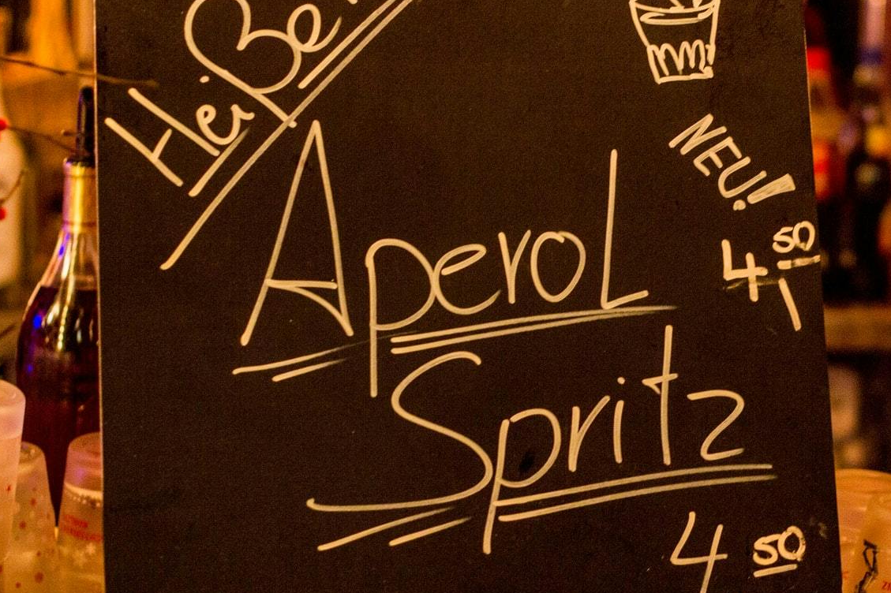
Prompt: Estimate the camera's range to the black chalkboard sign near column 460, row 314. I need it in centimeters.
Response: The camera is 117.2 centimeters from the black chalkboard sign near column 460, row 314.

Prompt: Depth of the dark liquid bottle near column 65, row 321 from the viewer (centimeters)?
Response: Maybe 134.8 centimeters.

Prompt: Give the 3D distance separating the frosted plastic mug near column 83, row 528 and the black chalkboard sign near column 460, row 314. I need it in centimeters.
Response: They're about 25.5 centimeters apart.

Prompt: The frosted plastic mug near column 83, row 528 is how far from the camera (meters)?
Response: Depth: 1.250 meters.

